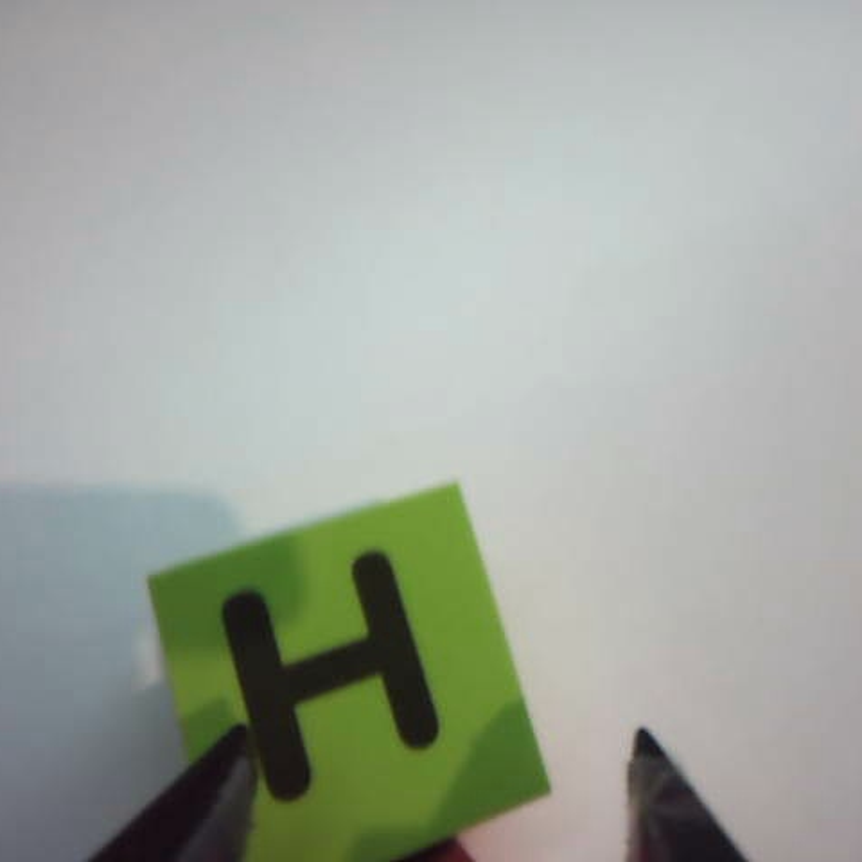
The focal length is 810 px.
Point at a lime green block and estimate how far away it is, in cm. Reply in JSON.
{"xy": [345, 656], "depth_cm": 12.5}
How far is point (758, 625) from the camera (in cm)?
19.3
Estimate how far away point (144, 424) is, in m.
0.176
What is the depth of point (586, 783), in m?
0.175
